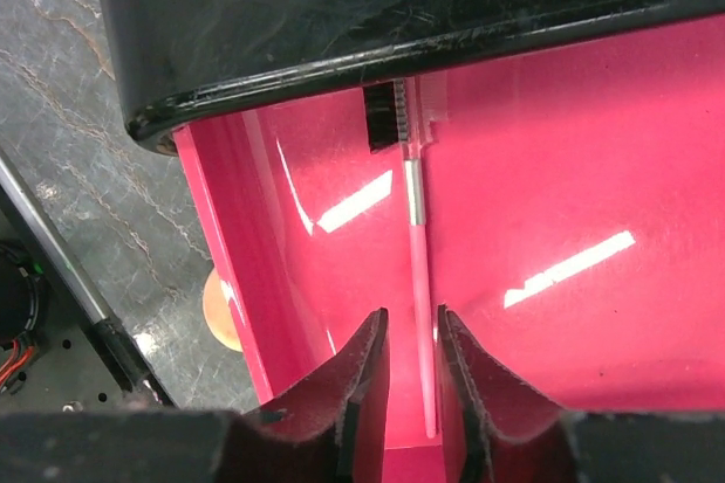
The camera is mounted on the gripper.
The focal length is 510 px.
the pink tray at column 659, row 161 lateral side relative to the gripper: Right
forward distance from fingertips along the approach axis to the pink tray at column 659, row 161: 4 centimeters
